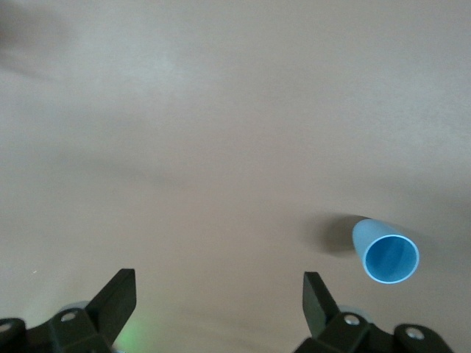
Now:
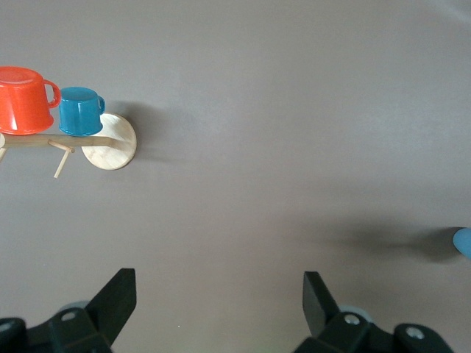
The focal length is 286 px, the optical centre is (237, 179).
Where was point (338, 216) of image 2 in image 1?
[223, 178]
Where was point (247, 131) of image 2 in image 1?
[125, 51]
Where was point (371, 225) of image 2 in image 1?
[260, 196]
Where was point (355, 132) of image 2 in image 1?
[257, 74]
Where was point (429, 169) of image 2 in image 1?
[341, 139]
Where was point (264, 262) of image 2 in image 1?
[132, 217]
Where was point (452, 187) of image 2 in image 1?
[365, 166]
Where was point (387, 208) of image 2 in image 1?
[282, 179]
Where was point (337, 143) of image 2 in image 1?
[232, 85]
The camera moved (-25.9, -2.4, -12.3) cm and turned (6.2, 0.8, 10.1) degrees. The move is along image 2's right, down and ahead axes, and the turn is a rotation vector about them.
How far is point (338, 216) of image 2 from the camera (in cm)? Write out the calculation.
Match in image 1: (223, 178)
Lens distortion: small
With the camera's turn undone = (223, 178) rotated by (-6.2, -0.8, -10.1) degrees = (222, 212)
Parallax in x = 222 - 338 = -116 px
Pixels from centre = 222 - 237 = -15 px
Depth = (focal length * move right - pixels from centre * move ahead) / parallax = (286 * (-25.9) - (-15) * (-12.3)) / (-116) = (-7407.4 - 184.5) / (-116) = -7591.9 / (-116) = 65.4 cm
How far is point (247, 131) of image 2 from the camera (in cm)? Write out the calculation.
Match in image 1: (125, 51)
Lens distortion: small
With the camera's turn undone = (125, 51) rotated by (-6.2, -0.8, -10.1) degrees = (107, 107)
Parallax in x = 107 - 247 = -140 px
Pixels from centre = 107 - 237 = -130 px
Depth = (focal length * move right - pixels from centre * move ahead) / parallax = (286 * (-25.9) - (-130) * (-12.3)) / (-140) = (-7407.4 - 1599) / (-140) = -9006.4 / (-140) = 64.3 cm
